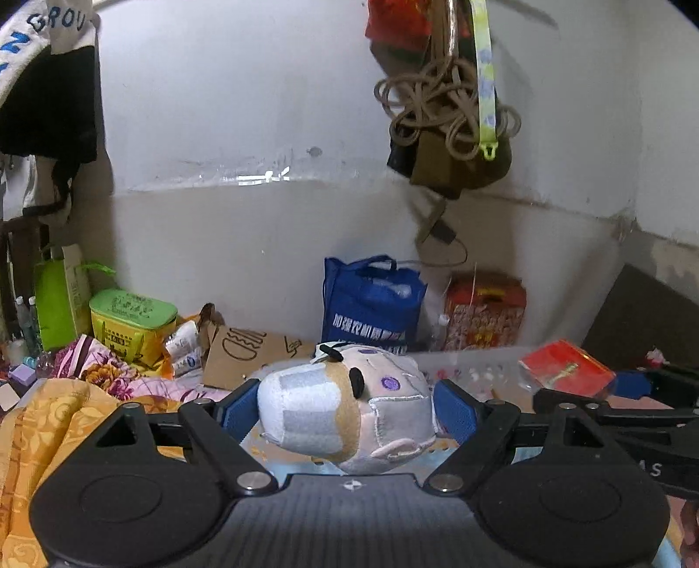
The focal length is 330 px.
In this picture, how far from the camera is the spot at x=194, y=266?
85.8 centimetres
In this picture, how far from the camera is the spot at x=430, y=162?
58.7 centimetres
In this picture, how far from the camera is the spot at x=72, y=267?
67.9 centimetres
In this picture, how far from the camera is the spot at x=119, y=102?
62.5 centimetres
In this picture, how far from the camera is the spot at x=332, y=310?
83.2 centimetres
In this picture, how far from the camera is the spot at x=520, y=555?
3.5 centimetres
